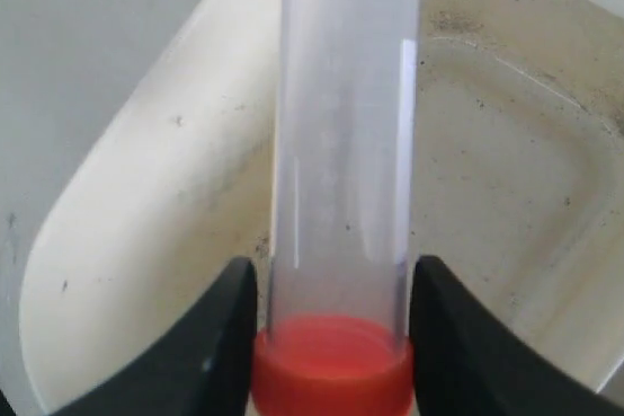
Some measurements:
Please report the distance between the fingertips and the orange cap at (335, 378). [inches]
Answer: 0.9 in away.
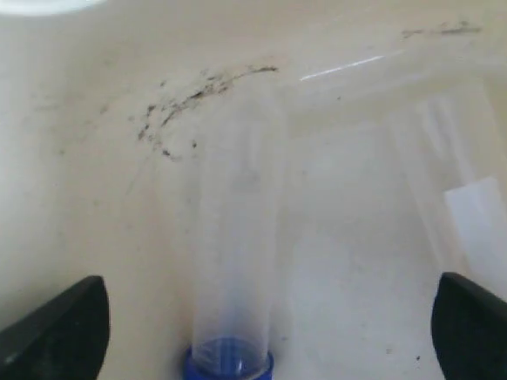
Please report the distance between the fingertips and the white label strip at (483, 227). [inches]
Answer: 3.1 in away.
